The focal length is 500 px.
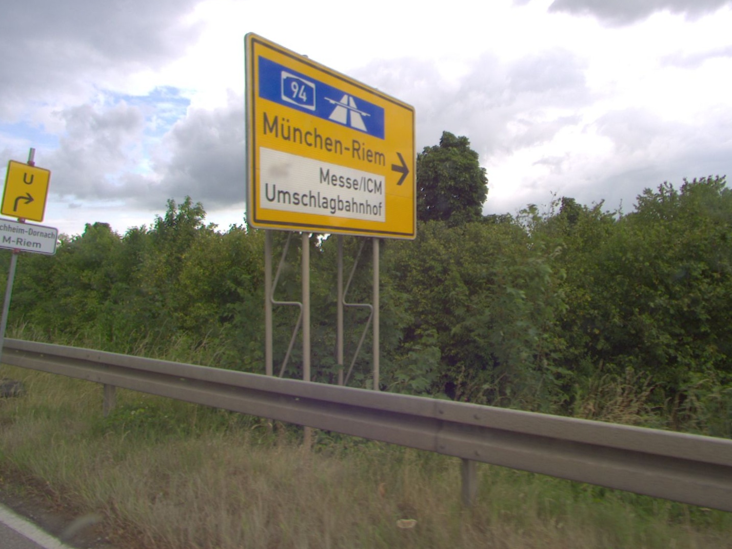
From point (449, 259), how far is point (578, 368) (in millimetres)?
4681

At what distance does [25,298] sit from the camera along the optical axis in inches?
1147

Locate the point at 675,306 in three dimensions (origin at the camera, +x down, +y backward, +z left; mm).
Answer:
(673, -10690, -6854)

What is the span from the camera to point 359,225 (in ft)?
16.7

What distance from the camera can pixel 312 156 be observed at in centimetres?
456

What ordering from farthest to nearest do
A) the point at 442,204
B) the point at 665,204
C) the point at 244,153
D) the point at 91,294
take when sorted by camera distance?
the point at 665,204
the point at 91,294
the point at 442,204
the point at 244,153

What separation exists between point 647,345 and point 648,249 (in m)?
2.13

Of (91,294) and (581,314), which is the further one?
(91,294)

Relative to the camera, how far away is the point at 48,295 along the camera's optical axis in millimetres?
28735

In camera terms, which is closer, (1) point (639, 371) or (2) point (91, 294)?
(1) point (639, 371)

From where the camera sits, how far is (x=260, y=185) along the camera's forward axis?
4.11 m

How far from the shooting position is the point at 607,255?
42.2ft

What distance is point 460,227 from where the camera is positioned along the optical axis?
61.0 ft

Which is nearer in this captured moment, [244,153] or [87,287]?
[244,153]

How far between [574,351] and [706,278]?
3.77 meters

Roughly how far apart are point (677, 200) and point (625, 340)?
3552cm

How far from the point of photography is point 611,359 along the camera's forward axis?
1206cm

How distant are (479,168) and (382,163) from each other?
14754mm

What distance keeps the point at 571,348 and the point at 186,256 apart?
15.0m

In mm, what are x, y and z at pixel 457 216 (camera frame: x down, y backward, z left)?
(-2101, -18788, -3477)

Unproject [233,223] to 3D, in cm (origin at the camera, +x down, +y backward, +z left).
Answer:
(-204, -2127, 545)

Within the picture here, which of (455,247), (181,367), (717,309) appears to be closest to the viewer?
(181,367)

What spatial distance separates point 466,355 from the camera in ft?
43.0
